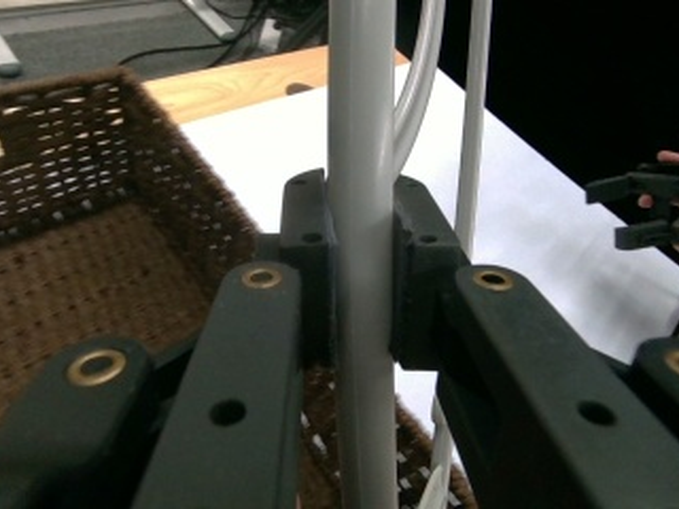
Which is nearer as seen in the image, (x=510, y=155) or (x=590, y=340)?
(x=590, y=340)

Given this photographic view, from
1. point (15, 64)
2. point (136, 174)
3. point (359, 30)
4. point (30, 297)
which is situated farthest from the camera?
point (15, 64)

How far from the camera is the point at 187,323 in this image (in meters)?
0.344

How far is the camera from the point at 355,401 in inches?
3.98

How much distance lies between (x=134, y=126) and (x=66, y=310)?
0.468 ft

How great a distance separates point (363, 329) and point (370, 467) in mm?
33

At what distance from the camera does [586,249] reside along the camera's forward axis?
586 millimetres

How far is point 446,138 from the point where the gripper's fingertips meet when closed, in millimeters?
560

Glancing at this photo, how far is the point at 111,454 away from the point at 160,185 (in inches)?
12.89

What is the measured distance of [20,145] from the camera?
0.981ft

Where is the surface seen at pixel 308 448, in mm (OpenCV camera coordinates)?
(-22, 135, 319)

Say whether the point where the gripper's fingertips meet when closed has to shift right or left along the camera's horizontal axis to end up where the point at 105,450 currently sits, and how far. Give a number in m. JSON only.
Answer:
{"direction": "left", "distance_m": 0.027}

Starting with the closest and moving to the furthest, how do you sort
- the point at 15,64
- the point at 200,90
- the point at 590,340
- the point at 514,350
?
the point at 514,350, the point at 590,340, the point at 200,90, the point at 15,64

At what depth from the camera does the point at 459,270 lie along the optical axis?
8.4 centimetres

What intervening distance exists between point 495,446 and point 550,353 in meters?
0.015

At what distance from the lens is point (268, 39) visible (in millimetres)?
1884

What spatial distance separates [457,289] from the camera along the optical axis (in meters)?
0.080

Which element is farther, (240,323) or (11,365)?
(11,365)

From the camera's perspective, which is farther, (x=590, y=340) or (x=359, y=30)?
(x=590, y=340)

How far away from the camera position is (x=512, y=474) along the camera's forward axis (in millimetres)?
61

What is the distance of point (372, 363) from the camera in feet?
0.326

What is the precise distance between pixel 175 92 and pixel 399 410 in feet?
1.490

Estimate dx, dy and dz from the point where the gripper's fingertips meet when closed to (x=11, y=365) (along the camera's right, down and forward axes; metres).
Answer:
(-0.212, 0.076, 0.179)

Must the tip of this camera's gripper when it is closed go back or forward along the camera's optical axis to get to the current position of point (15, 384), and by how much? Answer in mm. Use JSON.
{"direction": "forward", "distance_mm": 173}

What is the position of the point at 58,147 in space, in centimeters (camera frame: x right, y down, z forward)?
(-20.1, -7.7, 32.1)

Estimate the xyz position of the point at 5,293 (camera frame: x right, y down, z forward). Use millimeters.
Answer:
(-233, 27, 311)

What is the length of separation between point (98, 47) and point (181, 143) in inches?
60.70
